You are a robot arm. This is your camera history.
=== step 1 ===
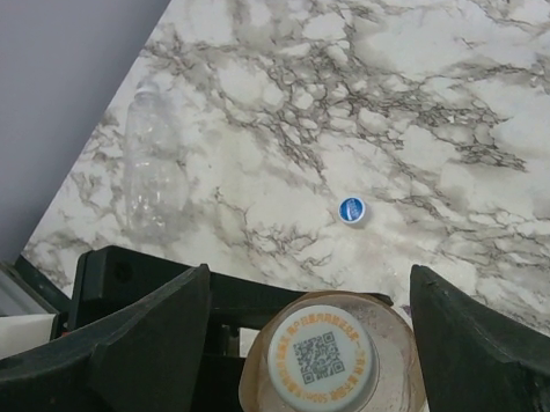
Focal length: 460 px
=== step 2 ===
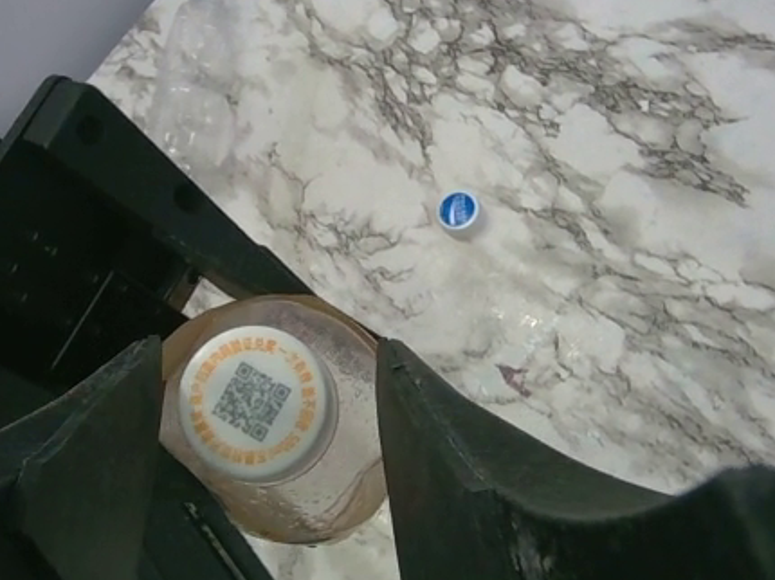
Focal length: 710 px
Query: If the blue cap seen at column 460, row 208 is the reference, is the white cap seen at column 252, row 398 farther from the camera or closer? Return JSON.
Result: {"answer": "closer"}
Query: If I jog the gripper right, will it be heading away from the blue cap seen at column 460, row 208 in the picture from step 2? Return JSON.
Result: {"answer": false}
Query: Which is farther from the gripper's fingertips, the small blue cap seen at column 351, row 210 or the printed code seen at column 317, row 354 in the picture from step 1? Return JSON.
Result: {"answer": "small blue cap"}
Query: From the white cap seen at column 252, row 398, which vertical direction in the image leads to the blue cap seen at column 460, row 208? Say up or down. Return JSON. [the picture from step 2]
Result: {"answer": "up"}
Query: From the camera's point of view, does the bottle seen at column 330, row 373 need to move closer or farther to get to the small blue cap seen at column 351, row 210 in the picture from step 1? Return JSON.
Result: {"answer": "farther"}
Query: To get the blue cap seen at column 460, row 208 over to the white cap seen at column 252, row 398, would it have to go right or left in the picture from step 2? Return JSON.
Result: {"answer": "left"}
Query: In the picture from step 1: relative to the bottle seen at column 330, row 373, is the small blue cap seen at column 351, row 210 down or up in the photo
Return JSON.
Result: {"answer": "up"}
